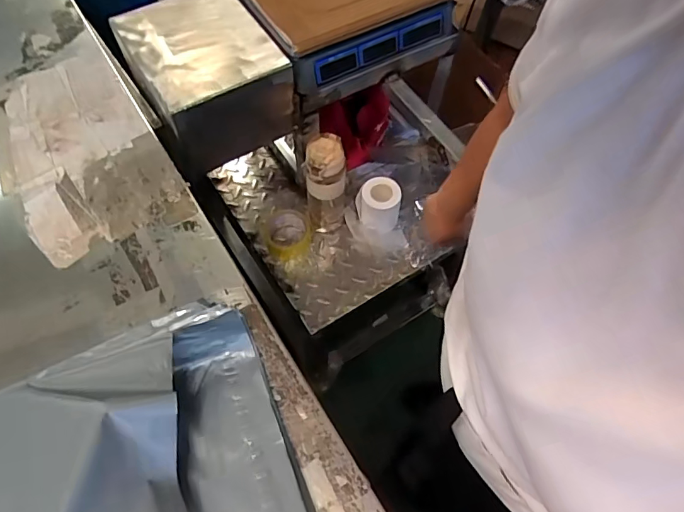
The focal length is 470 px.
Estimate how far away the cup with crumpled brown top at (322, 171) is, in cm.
85.8
